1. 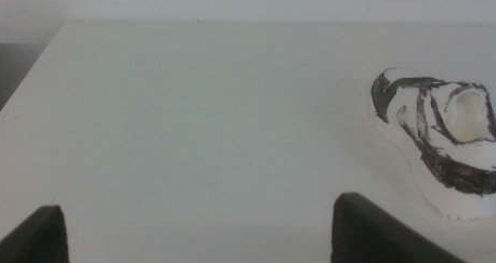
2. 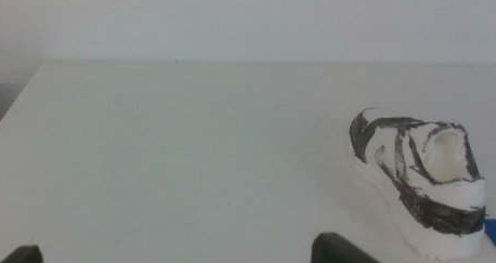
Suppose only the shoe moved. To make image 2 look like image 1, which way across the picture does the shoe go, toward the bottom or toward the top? toward the top
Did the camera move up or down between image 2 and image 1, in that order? down
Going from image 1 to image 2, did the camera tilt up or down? up
